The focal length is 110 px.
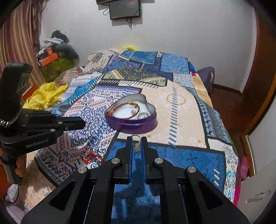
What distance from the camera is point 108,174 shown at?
63mm

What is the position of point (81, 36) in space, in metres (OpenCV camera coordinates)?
(-0.822, -1.217, 1.182)

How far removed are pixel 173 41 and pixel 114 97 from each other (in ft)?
4.322

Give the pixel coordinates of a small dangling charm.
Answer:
(136, 146)

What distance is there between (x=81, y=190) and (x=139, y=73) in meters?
0.400

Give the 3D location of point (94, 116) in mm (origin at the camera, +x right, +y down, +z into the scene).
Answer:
(-98, 7, 252)

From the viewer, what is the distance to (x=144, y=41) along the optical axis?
117.0cm

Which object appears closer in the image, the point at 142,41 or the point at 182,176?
the point at 182,176

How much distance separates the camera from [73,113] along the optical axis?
0.255 metres

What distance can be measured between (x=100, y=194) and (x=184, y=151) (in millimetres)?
141

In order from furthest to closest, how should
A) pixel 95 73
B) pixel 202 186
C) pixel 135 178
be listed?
1. pixel 95 73
2. pixel 135 178
3. pixel 202 186

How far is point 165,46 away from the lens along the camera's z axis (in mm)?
1171

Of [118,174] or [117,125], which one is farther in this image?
[117,125]

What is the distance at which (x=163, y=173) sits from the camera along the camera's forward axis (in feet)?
0.212

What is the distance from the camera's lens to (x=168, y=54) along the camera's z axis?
684 mm

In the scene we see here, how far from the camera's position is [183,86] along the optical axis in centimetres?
50.4

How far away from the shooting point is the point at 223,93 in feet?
4.254

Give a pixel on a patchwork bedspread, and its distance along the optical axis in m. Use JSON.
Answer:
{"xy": [179, 107], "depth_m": 0.237}

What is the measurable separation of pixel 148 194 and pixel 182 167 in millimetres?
62
